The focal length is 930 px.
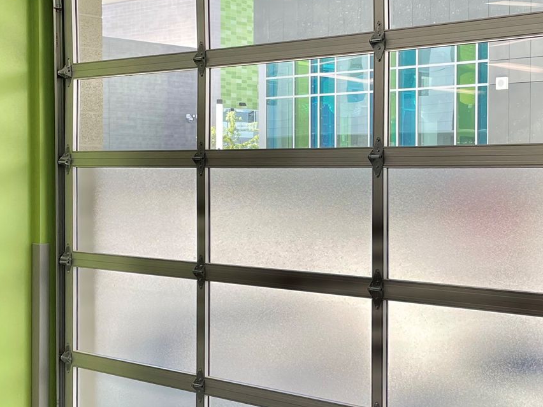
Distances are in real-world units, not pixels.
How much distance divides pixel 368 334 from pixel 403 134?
0.95m

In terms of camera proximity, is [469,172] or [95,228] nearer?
[469,172]

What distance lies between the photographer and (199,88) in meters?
5.13

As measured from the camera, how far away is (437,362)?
406 cm

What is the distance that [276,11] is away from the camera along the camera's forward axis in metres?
4.77

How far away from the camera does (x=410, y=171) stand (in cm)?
416

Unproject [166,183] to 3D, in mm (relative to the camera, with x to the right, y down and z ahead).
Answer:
(-592, -114, 5374)

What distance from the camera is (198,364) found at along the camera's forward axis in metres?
5.11

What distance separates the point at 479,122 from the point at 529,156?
30 centimetres

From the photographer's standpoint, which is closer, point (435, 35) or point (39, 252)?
point (435, 35)

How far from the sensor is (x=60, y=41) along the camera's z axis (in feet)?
19.4

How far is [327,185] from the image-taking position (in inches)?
178

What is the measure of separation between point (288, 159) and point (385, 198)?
637 mm

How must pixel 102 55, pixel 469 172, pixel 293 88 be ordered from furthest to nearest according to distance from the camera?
pixel 102 55 → pixel 293 88 → pixel 469 172

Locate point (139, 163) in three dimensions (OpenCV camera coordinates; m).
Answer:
(-0.76, -0.23, 5.48)

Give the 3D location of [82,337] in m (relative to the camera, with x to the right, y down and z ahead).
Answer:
(-1.17, 0.84, 5.91)

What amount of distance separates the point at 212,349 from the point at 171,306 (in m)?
0.42

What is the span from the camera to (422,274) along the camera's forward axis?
4111 millimetres

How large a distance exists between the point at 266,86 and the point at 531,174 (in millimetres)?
1611

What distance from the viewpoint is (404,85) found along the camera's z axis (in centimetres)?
418

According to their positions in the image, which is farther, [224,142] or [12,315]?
[12,315]

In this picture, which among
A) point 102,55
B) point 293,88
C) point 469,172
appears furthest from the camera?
point 102,55

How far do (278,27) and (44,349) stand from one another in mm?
2640
